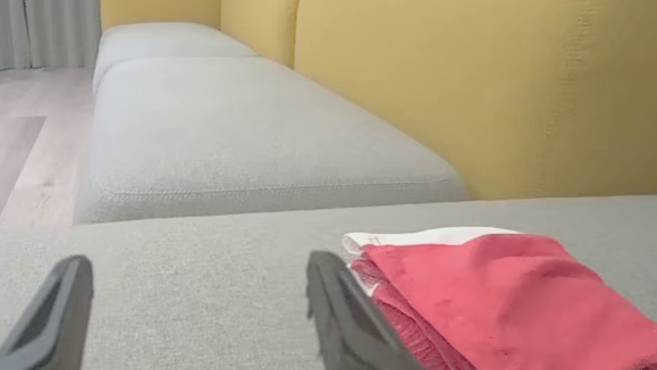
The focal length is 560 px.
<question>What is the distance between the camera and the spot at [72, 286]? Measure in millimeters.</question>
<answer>87</answer>
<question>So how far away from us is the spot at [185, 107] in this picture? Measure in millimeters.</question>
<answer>1003</answer>
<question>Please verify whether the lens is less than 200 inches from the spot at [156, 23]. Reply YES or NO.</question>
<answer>YES.</answer>
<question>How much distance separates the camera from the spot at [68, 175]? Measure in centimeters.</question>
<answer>165.7</answer>
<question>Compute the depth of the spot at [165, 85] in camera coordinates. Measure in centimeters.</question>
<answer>118.5</answer>
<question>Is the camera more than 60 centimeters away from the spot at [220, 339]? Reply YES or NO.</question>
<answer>NO.</answer>
